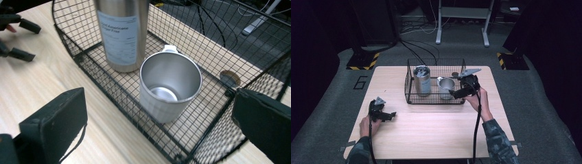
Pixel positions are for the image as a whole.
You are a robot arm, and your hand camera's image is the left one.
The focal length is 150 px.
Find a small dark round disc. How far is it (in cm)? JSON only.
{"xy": [230, 78], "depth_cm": 35.3}
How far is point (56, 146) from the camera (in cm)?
6.0
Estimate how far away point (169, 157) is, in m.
0.25
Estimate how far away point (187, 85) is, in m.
0.26
